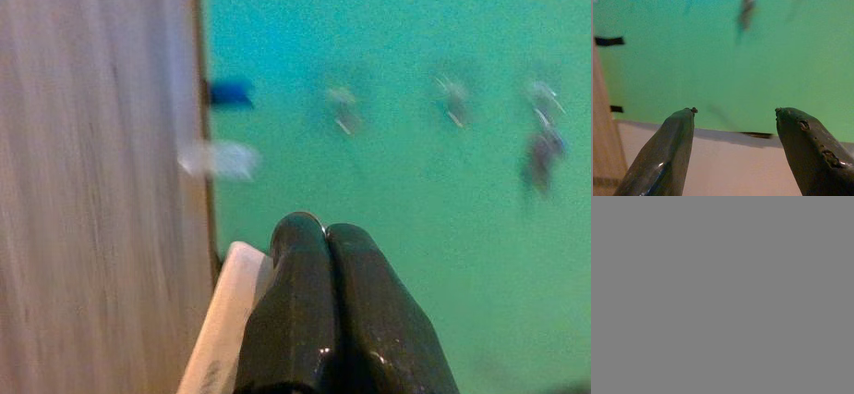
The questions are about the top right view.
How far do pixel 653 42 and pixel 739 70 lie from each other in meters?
0.15

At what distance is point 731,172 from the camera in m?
0.43

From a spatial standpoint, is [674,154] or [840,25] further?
[840,25]

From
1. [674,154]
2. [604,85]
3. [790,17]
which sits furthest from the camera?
[604,85]

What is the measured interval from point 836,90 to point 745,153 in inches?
9.48

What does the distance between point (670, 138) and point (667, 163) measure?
11mm

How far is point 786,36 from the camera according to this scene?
270 mm

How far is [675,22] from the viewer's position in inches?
10.15

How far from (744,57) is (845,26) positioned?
17.0 cm

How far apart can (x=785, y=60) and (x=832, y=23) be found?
0.09 metres

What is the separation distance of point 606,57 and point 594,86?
6.7 cm

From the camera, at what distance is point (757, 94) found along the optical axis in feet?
1.04

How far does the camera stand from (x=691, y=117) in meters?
0.09

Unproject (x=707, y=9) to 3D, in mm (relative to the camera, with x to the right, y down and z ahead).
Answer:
(-24, -133, 250)

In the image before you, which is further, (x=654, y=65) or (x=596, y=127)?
(x=596, y=127)

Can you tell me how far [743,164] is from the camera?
42.0cm

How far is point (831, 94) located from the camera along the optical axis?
1.049ft

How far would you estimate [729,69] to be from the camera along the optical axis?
29.4 centimetres

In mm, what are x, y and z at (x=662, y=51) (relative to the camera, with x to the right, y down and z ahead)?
(-104, -76, 278)

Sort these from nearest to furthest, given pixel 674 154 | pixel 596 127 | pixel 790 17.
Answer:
pixel 674 154
pixel 790 17
pixel 596 127

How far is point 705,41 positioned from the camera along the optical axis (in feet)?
0.89

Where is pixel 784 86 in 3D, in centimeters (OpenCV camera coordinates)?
(11.6, -2.0, 30.9)
